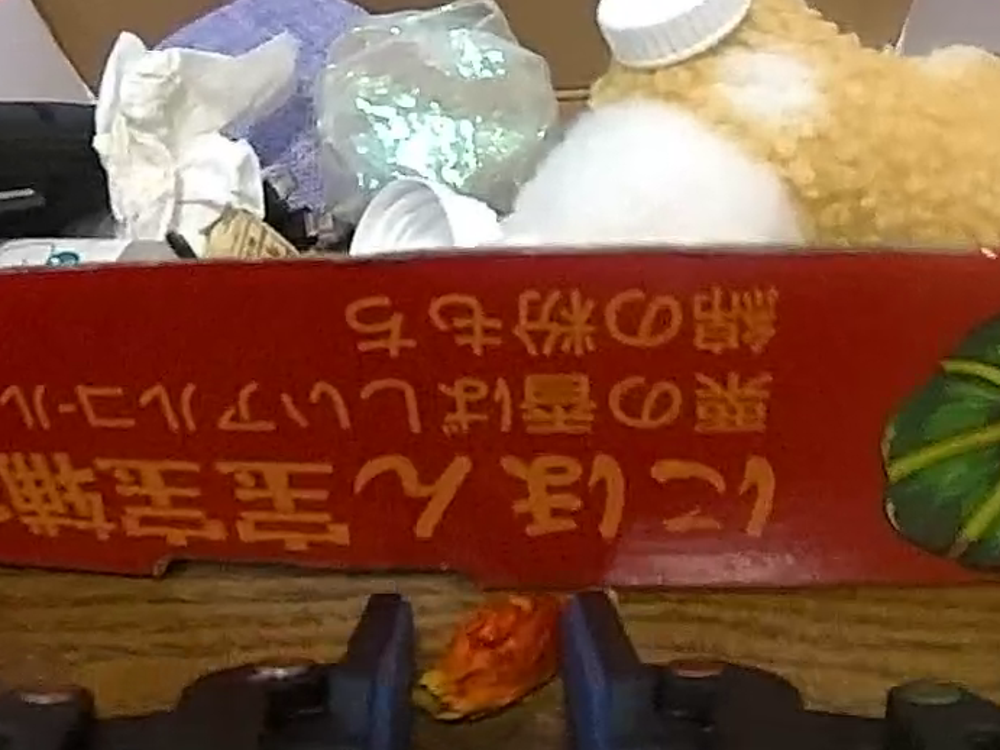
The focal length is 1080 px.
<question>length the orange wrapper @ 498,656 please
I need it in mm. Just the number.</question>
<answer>29</answer>
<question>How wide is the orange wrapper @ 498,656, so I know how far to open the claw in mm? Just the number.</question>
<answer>17</answer>
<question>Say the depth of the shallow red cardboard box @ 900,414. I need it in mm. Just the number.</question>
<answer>150</answer>
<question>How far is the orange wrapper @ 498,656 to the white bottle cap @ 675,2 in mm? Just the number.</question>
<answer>122</answer>
